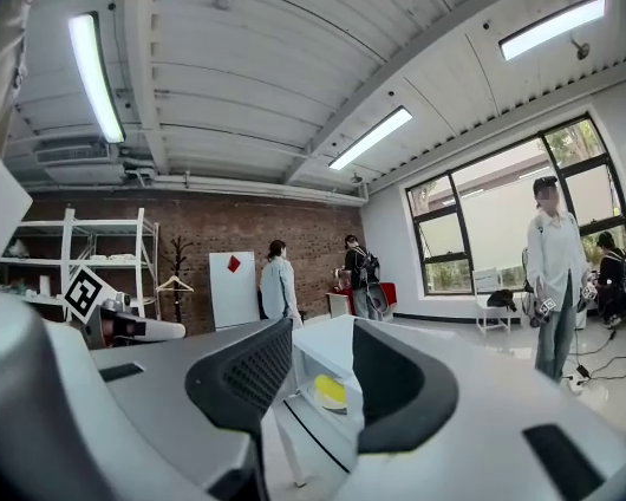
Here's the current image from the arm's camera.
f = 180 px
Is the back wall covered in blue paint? No, it's brown brick.
Which has more distance from the camera: pixel (419, 220) or the point located at (330, 391)? Pixel (419, 220)
I want to know how far pixel (417, 209) is from the camera. 321 centimetres
What distance separates pixel (417, 209) from the point located at (330, 391)? 363 centimetres
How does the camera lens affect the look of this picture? It has a wide, fisheye-like view that makes straight lines look curved, especially toward the edges.
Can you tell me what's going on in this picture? A gripper's dark-tipped jaws fill the foreground of a bright room with a brick wall, white shelves, a large window and several people standing around.
